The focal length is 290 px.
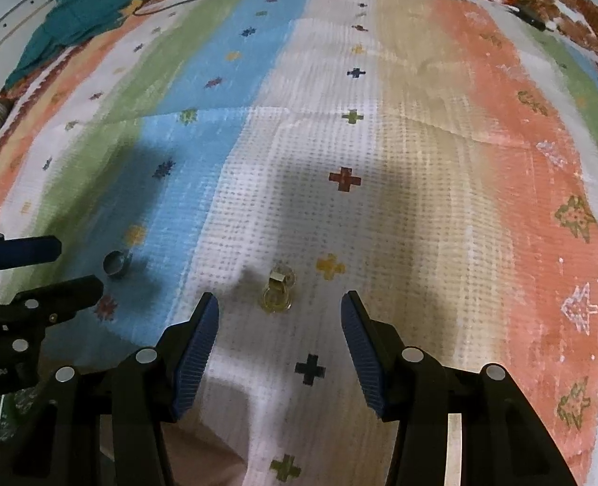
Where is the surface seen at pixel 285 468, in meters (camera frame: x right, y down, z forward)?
(-0.005, 0.114, 0.115)

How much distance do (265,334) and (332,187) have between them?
95 mm

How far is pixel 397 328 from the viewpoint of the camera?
0.14m

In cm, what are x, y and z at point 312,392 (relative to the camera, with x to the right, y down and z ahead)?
(0.7, 7.5, 13.3)

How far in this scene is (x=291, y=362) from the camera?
0.14 m

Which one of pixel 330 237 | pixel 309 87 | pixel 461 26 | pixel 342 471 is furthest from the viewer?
pixel 461 26

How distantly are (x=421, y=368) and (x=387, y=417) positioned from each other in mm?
16

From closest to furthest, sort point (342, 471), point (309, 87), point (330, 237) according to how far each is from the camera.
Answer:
1. point (342, 471)
2. point (330, 237)
3. point (309, 87)

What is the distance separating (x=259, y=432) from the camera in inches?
4.97

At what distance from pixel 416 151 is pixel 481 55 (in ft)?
0.69

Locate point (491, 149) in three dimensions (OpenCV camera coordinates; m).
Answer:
(0.148, -0.069, 0.178)

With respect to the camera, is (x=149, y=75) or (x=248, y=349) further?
(x=149, y=75)

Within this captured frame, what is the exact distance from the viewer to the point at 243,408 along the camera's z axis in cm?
13.3

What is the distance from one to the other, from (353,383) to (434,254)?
83 millimetres

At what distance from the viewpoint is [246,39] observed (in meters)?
0.28

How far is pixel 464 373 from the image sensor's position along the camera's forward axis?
0.246 ft

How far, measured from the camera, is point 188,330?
90mm

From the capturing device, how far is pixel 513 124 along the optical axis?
18.7 centimetres

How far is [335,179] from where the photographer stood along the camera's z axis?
180 mm

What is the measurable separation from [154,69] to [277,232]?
0.947 ft

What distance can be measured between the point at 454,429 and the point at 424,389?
9.2cm

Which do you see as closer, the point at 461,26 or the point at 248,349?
the point at 248,349
